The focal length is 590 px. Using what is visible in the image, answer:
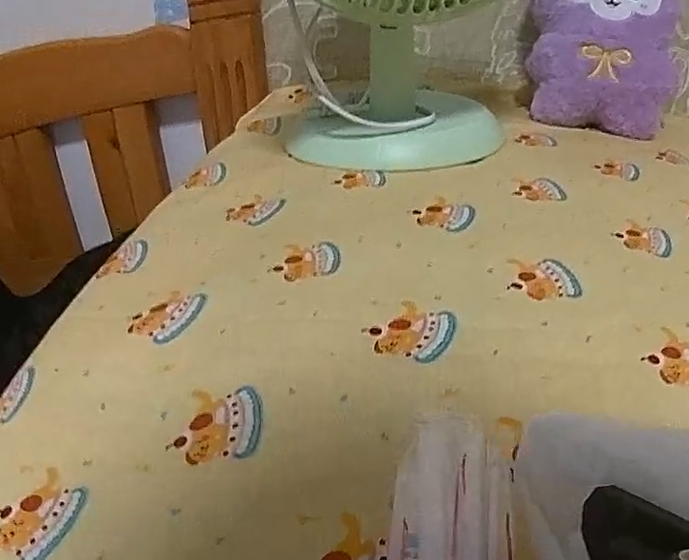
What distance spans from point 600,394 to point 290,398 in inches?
4.62

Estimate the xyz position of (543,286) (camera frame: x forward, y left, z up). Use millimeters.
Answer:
(267, -93, -1)

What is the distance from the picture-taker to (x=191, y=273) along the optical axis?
30.5 cm

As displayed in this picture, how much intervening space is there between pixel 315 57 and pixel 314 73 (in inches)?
10.21

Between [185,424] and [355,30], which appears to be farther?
[355,30]

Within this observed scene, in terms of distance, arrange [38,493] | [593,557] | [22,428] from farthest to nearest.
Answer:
1. [22,428]
2. [38,493]
3. [593,557]

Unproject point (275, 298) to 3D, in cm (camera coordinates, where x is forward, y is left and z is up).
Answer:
(27.4, 3.2, -0.8)

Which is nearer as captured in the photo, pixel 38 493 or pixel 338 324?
pixel 38 493

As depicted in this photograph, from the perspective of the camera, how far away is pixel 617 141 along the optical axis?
0.464 metres

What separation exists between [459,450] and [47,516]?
14.5 cm

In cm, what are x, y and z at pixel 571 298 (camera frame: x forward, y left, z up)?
(25.8, -10.5, -0.6)

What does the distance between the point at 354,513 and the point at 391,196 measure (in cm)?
23.4

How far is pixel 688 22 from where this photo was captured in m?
0.505

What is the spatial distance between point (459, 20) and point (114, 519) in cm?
56.0

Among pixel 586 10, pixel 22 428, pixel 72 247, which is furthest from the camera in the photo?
pixel 72 247

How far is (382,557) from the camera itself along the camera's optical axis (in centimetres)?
15.1

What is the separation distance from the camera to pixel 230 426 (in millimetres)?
205

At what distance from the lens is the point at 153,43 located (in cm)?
59.6

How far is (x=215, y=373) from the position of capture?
0.759 feet

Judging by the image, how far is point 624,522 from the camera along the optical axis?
0.321ft

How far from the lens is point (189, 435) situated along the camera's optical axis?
20.3 centimetres

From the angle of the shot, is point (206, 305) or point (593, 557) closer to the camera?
point (593, 557)

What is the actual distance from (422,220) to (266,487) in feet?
0.638
